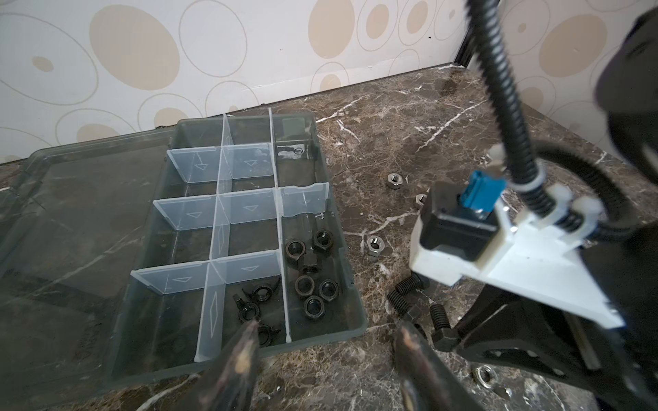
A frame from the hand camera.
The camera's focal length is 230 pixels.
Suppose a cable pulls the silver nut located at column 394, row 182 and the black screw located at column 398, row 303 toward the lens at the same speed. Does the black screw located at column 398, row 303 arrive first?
yes

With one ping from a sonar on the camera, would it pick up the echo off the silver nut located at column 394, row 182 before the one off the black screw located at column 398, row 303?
no

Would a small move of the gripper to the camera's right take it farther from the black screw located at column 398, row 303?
no

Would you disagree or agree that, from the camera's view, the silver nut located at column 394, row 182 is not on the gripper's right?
disagree

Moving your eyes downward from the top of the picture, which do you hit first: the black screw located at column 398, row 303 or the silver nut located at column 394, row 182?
the silver nut

